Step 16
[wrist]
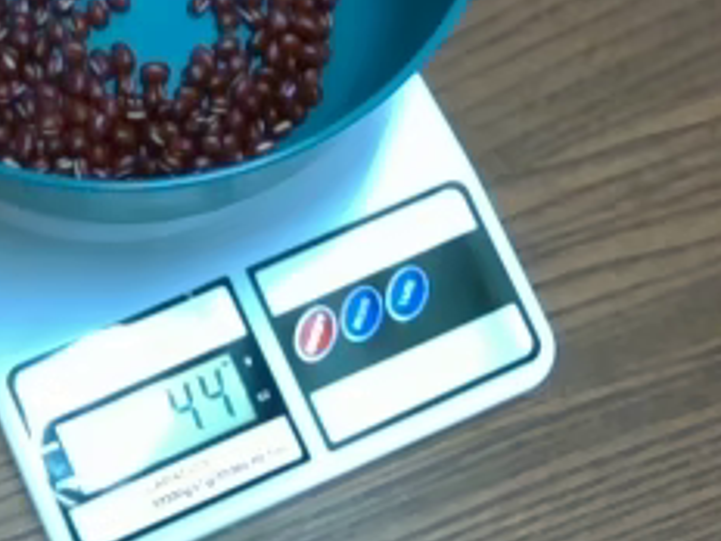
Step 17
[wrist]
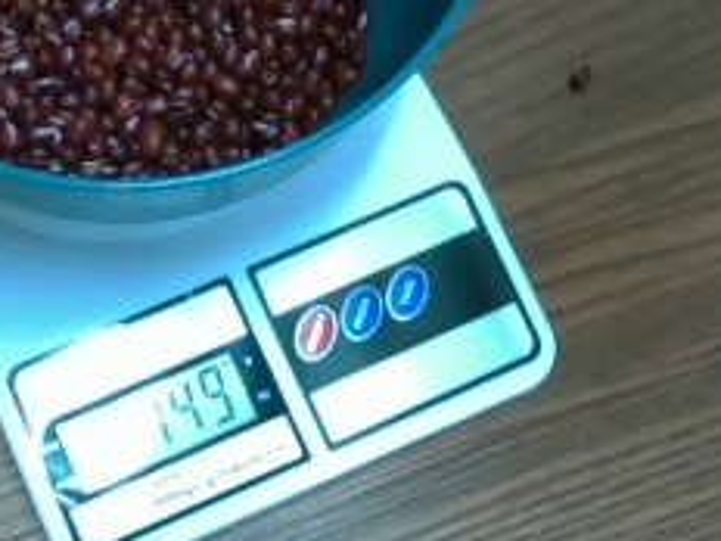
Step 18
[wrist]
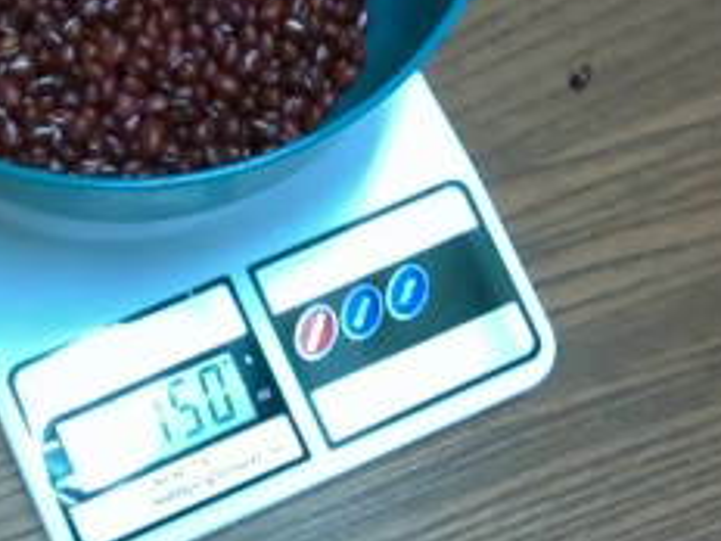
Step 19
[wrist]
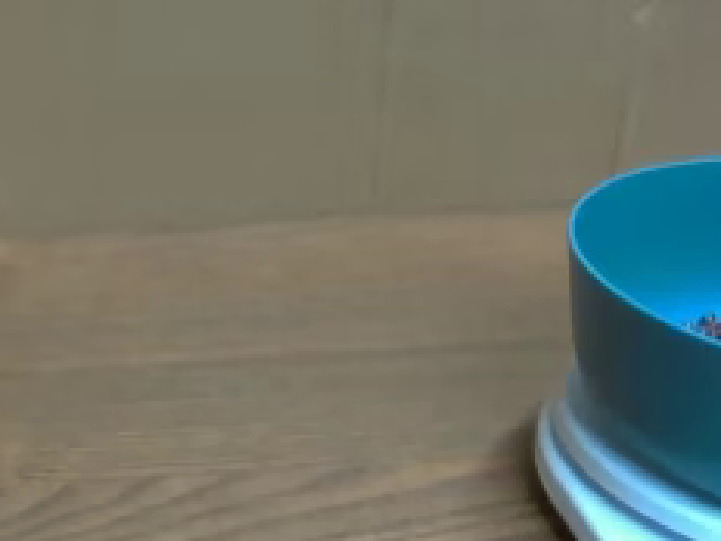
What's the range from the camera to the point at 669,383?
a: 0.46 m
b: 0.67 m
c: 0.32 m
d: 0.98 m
c
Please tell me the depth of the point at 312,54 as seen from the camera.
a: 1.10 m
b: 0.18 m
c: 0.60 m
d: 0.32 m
c
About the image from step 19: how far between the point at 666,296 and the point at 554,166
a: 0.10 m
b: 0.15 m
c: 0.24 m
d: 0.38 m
c
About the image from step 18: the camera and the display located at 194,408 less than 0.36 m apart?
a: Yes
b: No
a
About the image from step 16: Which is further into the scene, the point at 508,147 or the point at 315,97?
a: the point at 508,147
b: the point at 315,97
a
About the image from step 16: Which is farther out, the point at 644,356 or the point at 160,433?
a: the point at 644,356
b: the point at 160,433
a
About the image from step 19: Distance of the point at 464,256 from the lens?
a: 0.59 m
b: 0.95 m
a
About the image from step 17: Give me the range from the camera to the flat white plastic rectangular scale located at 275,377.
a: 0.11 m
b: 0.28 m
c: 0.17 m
b
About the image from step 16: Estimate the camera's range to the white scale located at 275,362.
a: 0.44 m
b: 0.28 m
b
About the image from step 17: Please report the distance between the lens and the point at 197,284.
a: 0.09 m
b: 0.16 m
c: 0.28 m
c
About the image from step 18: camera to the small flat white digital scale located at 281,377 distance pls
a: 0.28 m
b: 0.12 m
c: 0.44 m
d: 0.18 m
a
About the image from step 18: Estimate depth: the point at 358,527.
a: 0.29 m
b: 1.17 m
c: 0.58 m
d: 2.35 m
a
